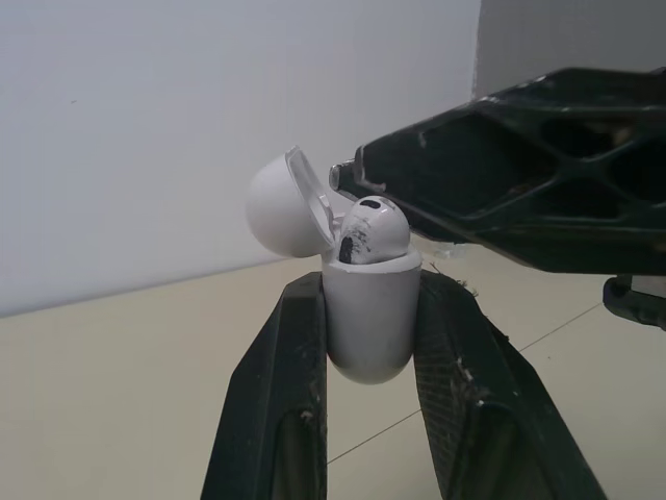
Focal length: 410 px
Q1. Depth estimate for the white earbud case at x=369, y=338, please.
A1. 7.9 cm

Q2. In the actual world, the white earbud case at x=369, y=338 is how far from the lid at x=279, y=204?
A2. 3.1 cm

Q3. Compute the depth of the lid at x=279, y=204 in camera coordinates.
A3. 7.3 cm

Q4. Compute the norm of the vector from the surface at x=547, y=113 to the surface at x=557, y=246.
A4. 2.1 cm

